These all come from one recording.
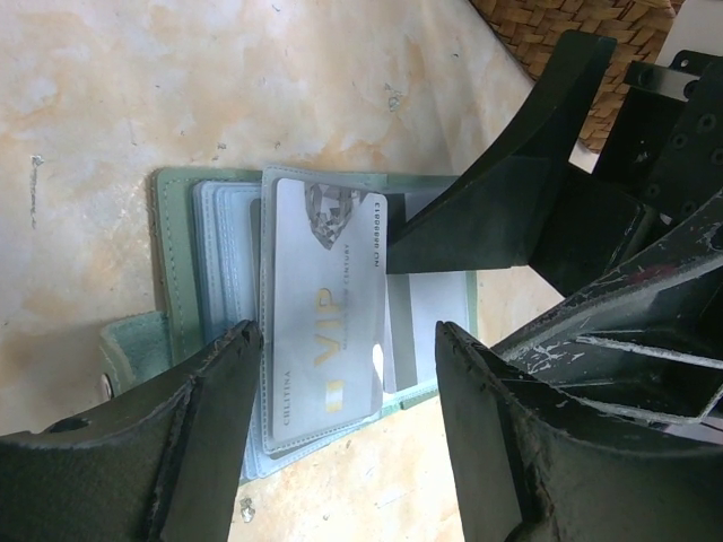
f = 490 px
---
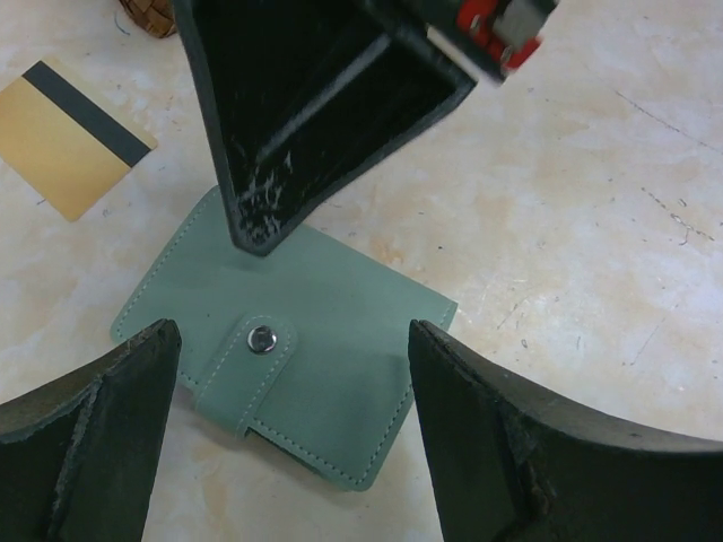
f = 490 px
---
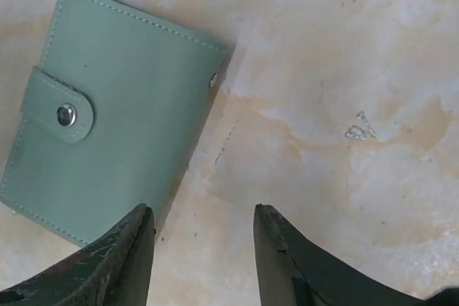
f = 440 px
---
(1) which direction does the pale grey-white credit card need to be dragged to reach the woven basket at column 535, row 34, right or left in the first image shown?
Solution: right
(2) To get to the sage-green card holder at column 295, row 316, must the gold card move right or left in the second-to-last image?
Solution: right
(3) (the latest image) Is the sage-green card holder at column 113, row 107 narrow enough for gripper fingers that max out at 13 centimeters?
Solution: Yes.
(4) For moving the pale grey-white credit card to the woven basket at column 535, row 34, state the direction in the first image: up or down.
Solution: up
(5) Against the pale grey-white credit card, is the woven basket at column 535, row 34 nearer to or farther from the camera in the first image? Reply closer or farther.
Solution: farther
